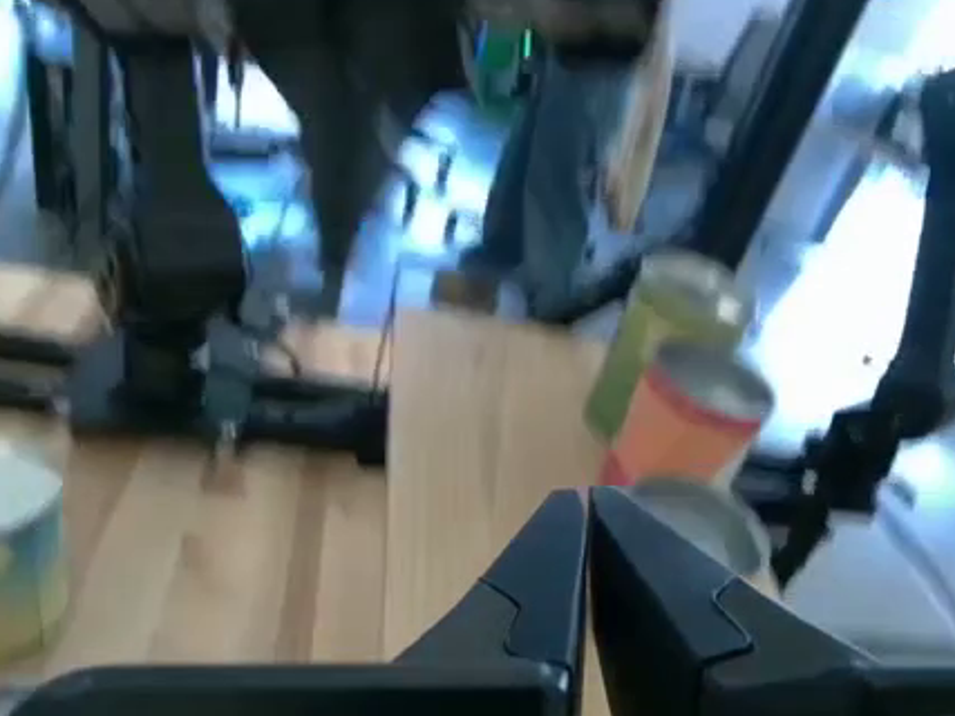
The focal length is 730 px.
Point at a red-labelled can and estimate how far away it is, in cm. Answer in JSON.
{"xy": [701, 406], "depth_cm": 31.6}
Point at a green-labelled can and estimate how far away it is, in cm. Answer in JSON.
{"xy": [685, 305], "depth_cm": 36.6}
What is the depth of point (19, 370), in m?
0.516
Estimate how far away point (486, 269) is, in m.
2.625
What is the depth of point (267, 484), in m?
0.513
